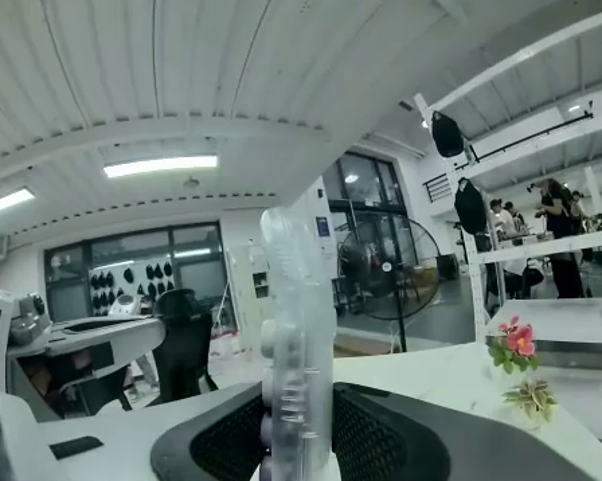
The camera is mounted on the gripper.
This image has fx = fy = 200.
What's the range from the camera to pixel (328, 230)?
Pixel (328, 230) sits 451.9 centimetres from the camera.
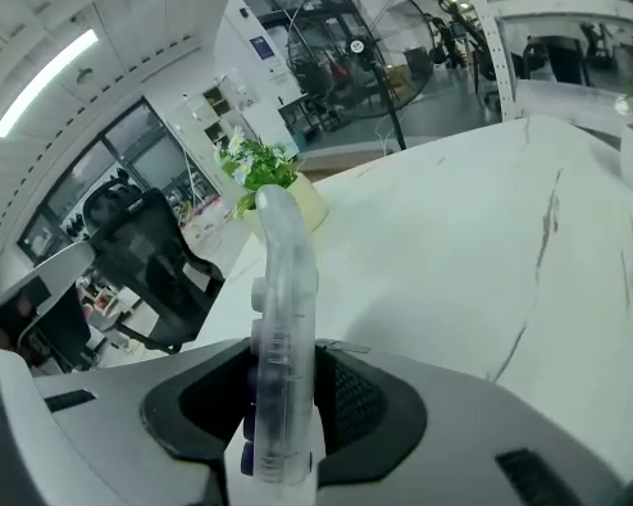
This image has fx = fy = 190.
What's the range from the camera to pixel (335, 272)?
Pixel (335, 272) sits 21.4 centimetres from the camera.
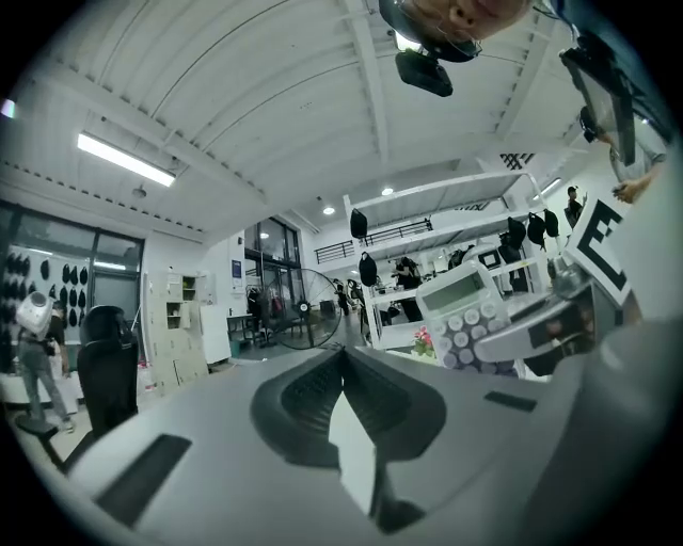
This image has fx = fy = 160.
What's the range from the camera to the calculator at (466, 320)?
The calculator at (466, 320) sits 14.5 centimetres from the camera.
